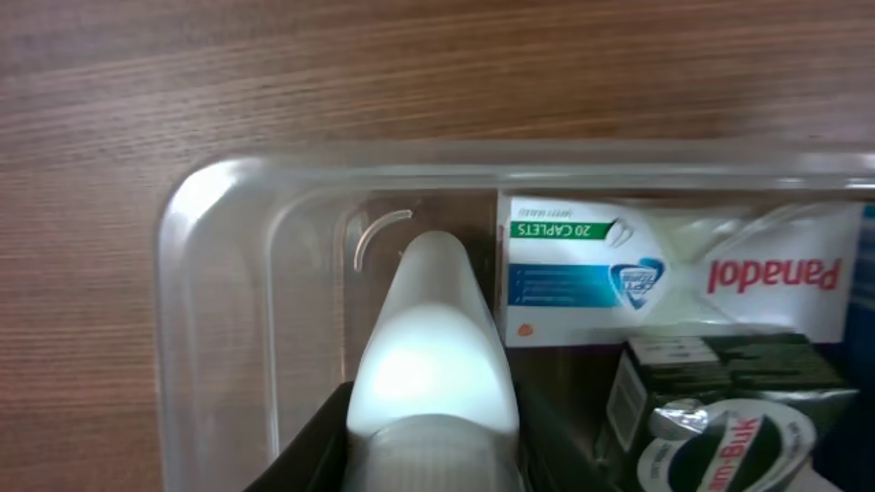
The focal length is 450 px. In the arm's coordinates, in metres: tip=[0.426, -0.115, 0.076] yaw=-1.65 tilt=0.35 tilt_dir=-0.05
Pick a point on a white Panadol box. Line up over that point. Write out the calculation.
White Panadol box: at (656, 260)
Where the gripper would land: (432, 404)
Offset right in the image ≈ 0.072 m
Offset up in the image ≈ 0.025 m
Image right, in the arm's axes = (cos(yaw), sin(yaw)) = (cos(-1.65), sin(-1.65)) = (-0.079, -0.997)
Image up, in the arm's axes = (-sin(yaw), cos(yaw)) = (0.997, -0.079)
Move = offset right * image right + offset up * image up = 0.072 * (-0.079, -0.997) + 0.025 * (0.997, -0.079) = (0.019, -0.074) m
New position = tip + move = (0.426, -0.115) + (0.019, -0.074) = (0.445, -0.189) m
Length of the move = sqrt(0.019^2 + (-0.074)^2) = 0.076 m
Lined up before moving (within 0.02 m)? 0.076 >= 0.02, so no
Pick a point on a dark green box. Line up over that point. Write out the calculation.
Dark green box: at (711, 376)
Where the gripper would land: (432, 404)
Offset right in the image ≈ 0.086 m
Offset up in the image ≈ -0.010 m (as if seen from straight overhead; perspective puts the point's pixel above the landing spot)
Image right, in the arm's axes = (cos(yaw), sin(yaw)) = (cos(-1.65), sin(-1.65)) = (-0.079, -0.997)
Image up, in the arm's axes = (-sin(yaw), cos(yaw)) = (0.997, -0.079)
Move = offset right * image right + offset up * image up = 0.086 * (-0.079, -0.997) + (-0.010) * (0.997, -0.079) = (-0.017, -0.085) m
New position = tip + move = (0.426, -0.115) + (-0.017, -0.085) = (0.409, -0.200) m
Length of the move = sqrt((-0.017)^2 + (-0.085)^2) = 0.087 m
Lined up before moving (within 0.02 m)? 0.087 >= 0.02, so no
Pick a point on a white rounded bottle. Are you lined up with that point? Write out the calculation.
White rounded bottle: at (436, 347)
Where the gripper would land: (432, 404)
Offset right in the image ≈ 0.001 m
Offset up in the image ≈ 0.017 m
Image right, in the arm's axes = (cos(yaw), sin(yaw)) = (cos(-1.65), sin(-1.65)) = (-0.079, -0.997)
Image up, in the arm's axes = (-sin(yaw), cos(yaw)) = (0.997, -0.079)
Move = offset right * image right + offset up * image up = 0.001 * (-0.079, -0.997) + 0.017 * (0.997, -0.079) = (0.017, -0.002) m
New position = tip + move = (0.426, -0.115) + (0.017, -0.002) = (0.443, -0.117) m
Length of the move = sqrt(0.017^2 + (-0.002)^2) = 0.017 m
Lined up (within 0.02 m)? 0.017 < 0.02, so yes
